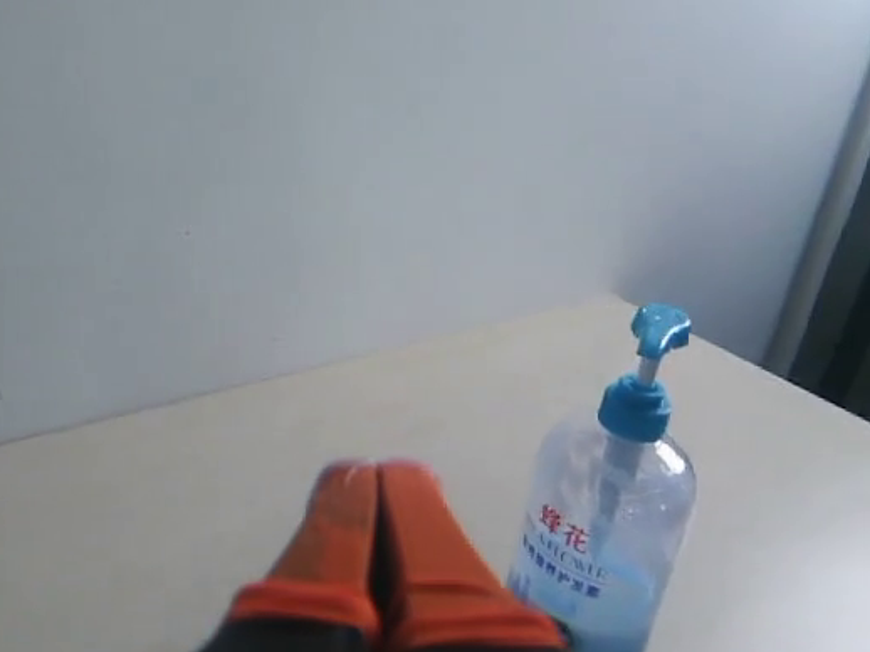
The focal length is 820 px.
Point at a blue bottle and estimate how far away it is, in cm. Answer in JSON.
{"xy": [612, 493], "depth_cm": 43.2}
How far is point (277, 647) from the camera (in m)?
0.07
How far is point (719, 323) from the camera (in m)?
1.35
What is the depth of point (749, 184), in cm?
122.3
